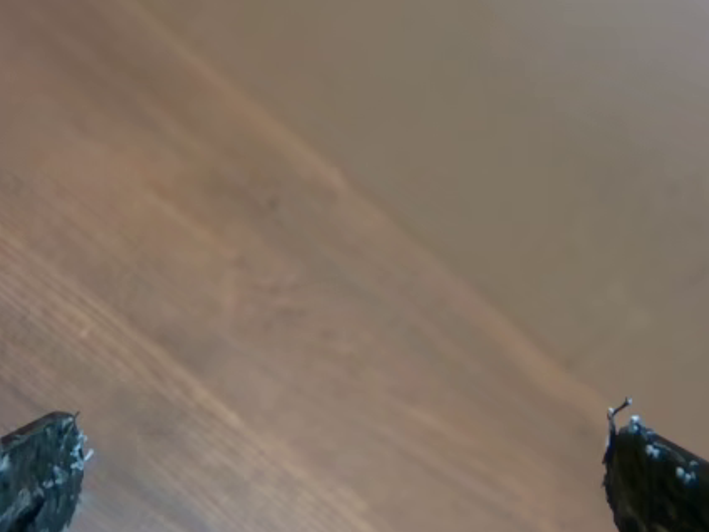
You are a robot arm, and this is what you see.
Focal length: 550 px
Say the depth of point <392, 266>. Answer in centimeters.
It's roughly 57.8 centimeters from the lens.
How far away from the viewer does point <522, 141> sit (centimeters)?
Looks like 59.4 centimeters.
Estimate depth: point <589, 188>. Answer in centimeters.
It's 59.9 centimeters away.
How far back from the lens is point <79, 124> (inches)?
Estimated at 16.4 inches.
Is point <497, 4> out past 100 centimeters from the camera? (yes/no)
No
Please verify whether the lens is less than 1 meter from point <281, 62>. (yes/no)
Yes
